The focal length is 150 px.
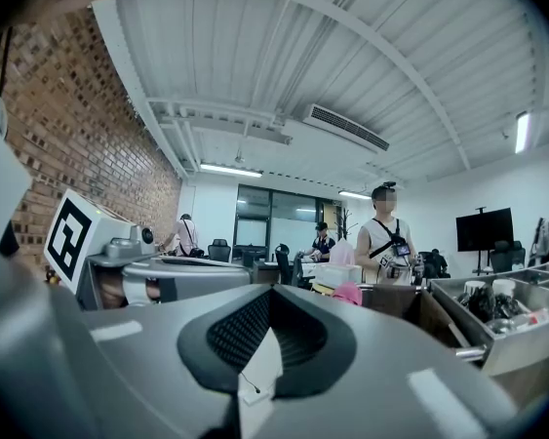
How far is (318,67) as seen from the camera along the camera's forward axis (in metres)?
1.27

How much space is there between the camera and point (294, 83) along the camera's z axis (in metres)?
1.56

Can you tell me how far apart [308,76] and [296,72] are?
0.17 m

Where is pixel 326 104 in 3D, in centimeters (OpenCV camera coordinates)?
(81.5, -176.0, 183.0)

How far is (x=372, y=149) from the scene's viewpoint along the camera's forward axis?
2.27 metres

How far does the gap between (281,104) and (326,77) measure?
83.1 centimetres

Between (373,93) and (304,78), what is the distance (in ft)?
3.38

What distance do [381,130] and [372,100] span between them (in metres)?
0.69

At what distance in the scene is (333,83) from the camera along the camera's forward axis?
144.8 cm

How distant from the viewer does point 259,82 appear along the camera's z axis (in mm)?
1598

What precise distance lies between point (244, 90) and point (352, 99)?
5.431ft

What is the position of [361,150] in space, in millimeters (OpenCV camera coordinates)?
(1619, -1240, 2326)

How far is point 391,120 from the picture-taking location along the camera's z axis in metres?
1.75

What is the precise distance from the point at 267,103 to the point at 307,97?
0.66m

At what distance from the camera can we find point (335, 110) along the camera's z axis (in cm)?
189.8

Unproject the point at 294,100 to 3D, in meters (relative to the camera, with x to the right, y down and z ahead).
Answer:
(0.323, -1.824, 1.860)

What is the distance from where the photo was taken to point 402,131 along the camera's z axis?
1.87 metres

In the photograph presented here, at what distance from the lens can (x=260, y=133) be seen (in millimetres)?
2541
